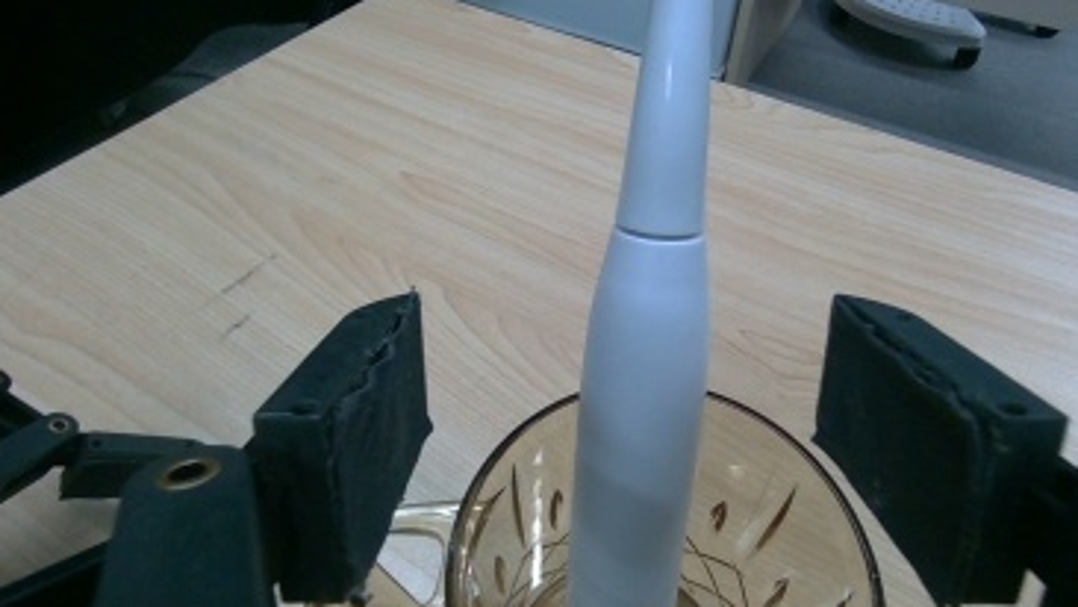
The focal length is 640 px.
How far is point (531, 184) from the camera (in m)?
0.340
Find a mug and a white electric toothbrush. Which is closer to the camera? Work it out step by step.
Mug: at (790, 508), depth ≈ 13.4 cm
White electric toothbrush: at (646, 352), depth ≈ 10.9 cm
Comparison: 10.9 < 13.4
Closer to the camera: white electric toothbrush
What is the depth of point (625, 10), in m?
1.439
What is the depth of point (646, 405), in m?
0.113
